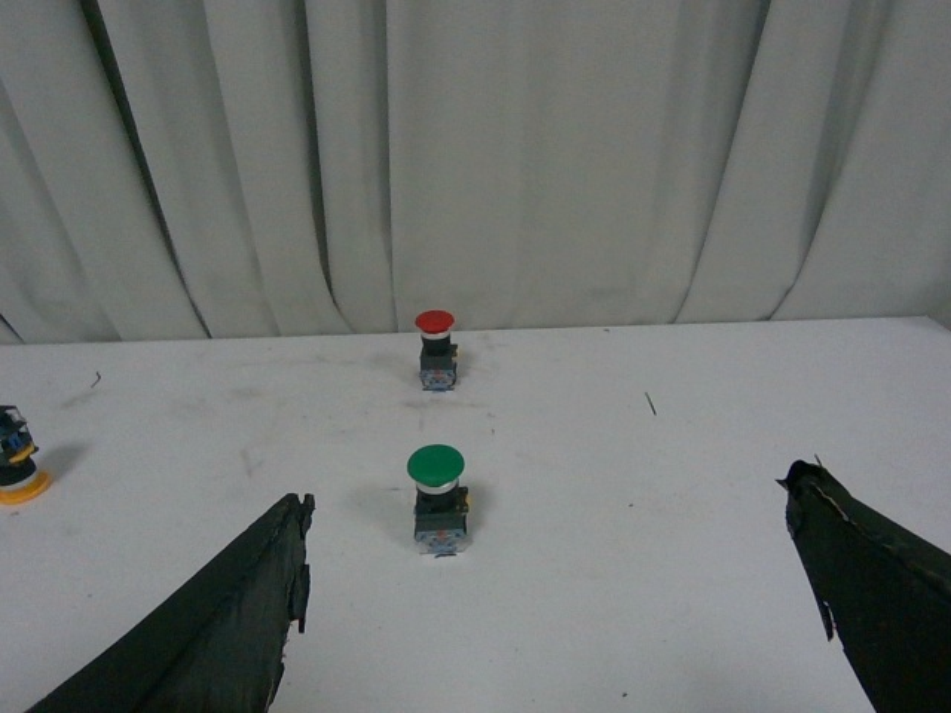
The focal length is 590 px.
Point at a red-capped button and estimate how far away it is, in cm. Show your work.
Pixel: (434, 323)
Opposite edges: (415, 322), (453, 322)
Apparent size = 453 − 415 = 38 px
Actual size ≈ 3.8 cm
Distance from the camera = focal length × actual size / apparent size = 590 × 3.8 / 38 = 59.0 cm
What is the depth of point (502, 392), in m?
0.600
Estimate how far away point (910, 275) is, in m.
0.672
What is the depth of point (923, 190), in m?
0.606
